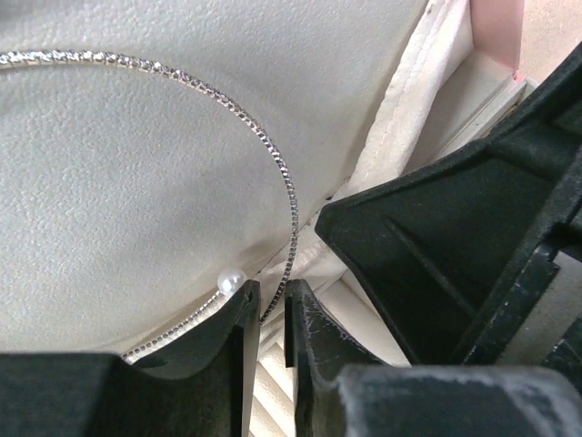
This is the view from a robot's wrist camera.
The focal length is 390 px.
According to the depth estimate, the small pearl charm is 0.15 metres from the camera.
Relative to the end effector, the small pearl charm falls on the left.
